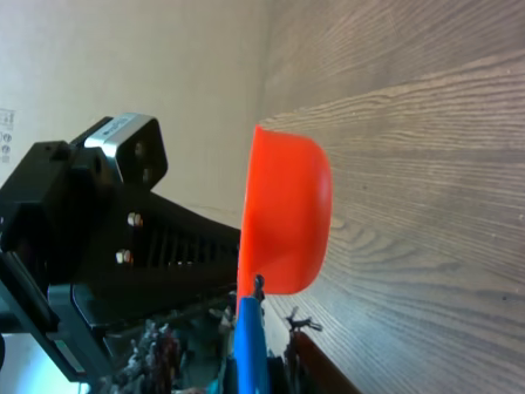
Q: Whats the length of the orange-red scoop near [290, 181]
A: close to 59 mm
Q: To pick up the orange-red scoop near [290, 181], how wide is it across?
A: Probably around 32 mm.
